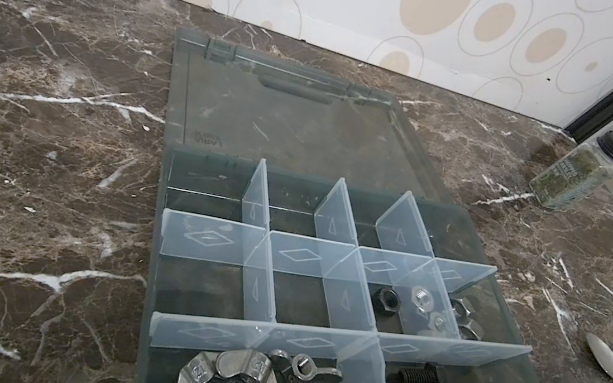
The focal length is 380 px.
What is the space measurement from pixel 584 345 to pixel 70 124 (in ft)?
1.83

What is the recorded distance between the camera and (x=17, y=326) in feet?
0.68

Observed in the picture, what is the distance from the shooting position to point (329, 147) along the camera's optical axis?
438 millimetres

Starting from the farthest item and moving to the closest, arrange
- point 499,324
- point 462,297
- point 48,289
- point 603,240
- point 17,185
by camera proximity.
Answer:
1. point 603,240
2. point 462,297
3. point 499,324
4. point 17,185
5. point 48,289

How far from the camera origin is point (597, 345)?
1.401 ft

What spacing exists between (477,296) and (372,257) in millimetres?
123

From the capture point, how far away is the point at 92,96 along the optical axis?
1.076 feet

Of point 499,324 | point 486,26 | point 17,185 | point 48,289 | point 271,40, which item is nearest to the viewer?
point 48,289

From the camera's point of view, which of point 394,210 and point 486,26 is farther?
point 486,26

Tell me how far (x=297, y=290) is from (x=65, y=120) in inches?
9.45

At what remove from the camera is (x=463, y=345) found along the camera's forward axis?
0.938ft

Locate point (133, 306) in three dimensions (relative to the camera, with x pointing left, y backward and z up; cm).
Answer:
(12.1, -24.4, -7.5)

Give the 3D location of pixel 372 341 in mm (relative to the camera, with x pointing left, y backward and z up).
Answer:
(-41, -253, -93)

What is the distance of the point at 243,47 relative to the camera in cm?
45.4

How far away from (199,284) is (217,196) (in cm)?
7.8

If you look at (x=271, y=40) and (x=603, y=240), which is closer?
(x=271, y=40)

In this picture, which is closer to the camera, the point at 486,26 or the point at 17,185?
the point at 17,185

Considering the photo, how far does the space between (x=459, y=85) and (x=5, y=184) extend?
2.255ft

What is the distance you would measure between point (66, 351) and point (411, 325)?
0.26m

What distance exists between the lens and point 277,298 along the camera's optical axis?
0.982 ft

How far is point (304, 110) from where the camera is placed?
457 millimetres

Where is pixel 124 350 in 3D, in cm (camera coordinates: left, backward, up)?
(11.9, -22.7, -9.7)

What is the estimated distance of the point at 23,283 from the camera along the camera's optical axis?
0.723 ft
